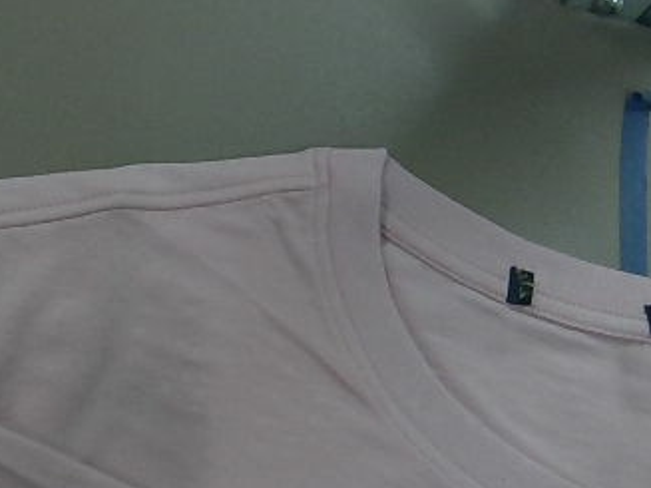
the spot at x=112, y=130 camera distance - 27 centimetres.
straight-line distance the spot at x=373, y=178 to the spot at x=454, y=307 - 5 centimetres.
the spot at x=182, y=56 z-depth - 29 centimetres.
